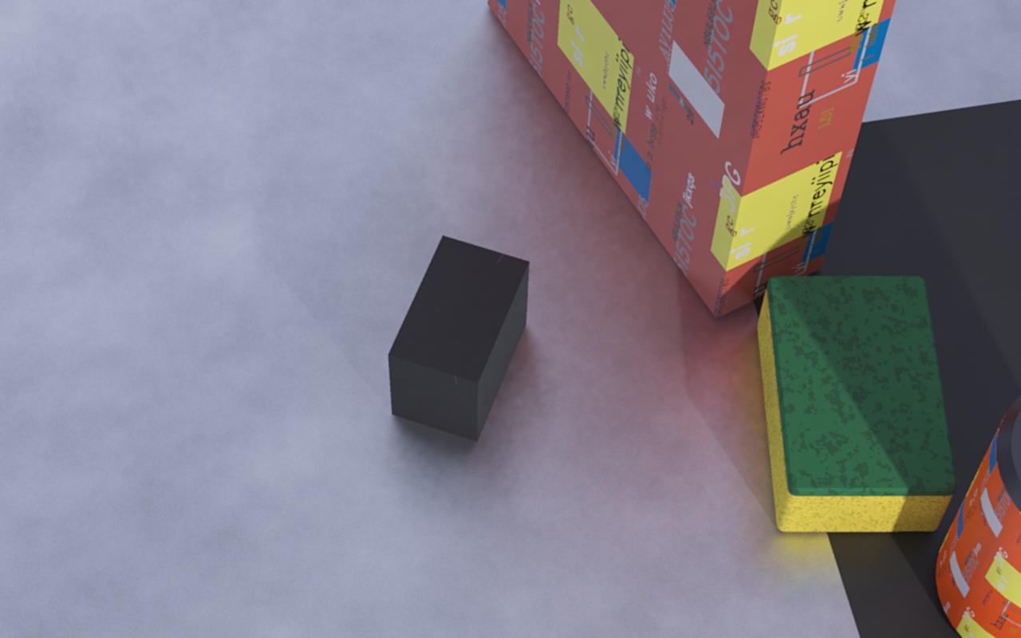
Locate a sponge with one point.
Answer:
(853,404)

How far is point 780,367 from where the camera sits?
0.757 metres

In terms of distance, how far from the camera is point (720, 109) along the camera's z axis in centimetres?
72.3

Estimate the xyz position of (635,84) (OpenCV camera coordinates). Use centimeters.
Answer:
(5.2, -9.7, 78.7)

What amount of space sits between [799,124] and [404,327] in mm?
173

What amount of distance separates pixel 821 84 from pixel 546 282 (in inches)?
6.75

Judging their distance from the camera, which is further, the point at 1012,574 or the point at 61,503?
the point at 61,503

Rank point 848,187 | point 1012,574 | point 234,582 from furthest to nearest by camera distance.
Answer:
point 848,187, point 234,582, point 1012,574

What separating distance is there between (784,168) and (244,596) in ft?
0.882

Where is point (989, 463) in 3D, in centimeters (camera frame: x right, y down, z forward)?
(16.9, 5.1, 67.0)

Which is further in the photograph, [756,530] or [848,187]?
[848,187]

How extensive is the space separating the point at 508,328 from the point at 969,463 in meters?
0.198

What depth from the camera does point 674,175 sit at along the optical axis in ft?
2.590

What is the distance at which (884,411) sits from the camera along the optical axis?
2.450 ft

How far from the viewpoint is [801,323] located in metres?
0.768

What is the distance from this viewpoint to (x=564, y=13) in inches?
32.44

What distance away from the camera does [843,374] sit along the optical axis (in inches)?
29.75

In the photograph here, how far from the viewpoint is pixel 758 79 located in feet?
2.245
